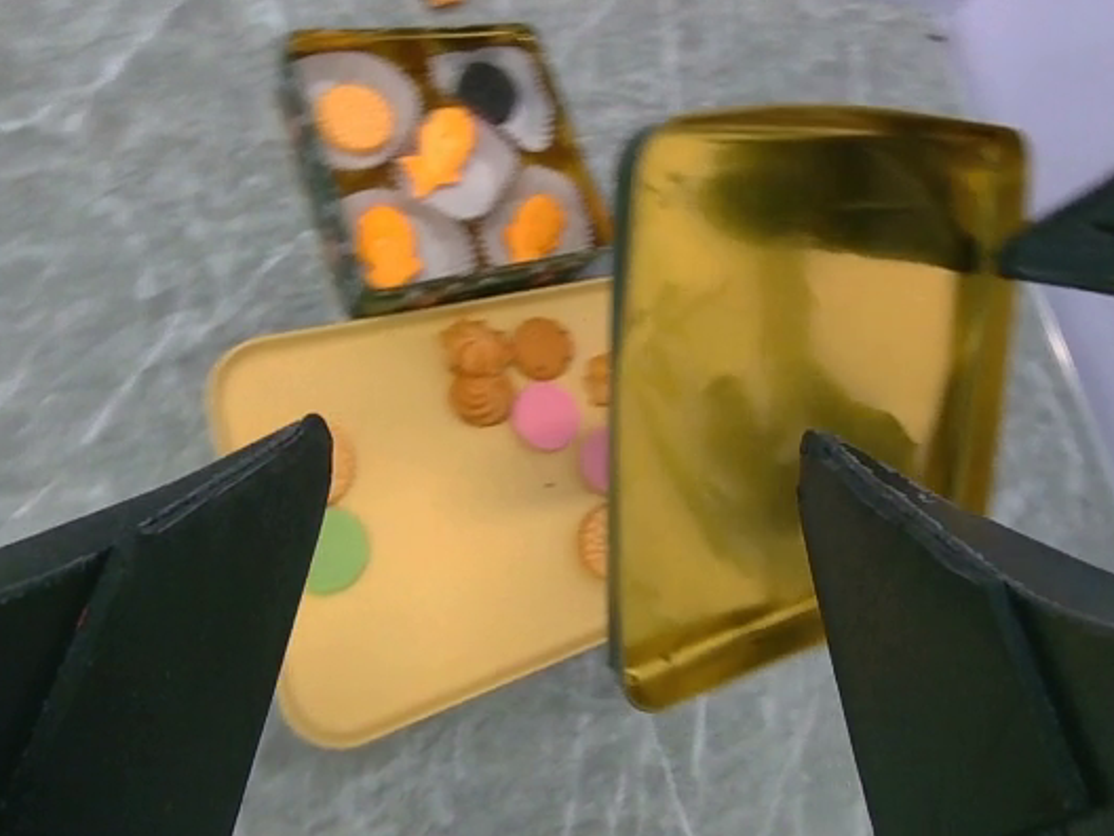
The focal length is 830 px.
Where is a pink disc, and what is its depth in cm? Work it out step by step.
Pixel: (543, 410)
Endpoints: (516, 401), (576, 431)
Span in the image = sqrt((576 - 516)**2 + (431 - 401)**2) = 67 px
Real span ~ 4.3 cm
Depth = focal length * real span / span in the image = 830 * 4.3 / 67 = 53.3 cm
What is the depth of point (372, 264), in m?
0.490
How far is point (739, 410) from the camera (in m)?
0.254
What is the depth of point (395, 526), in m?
0.463
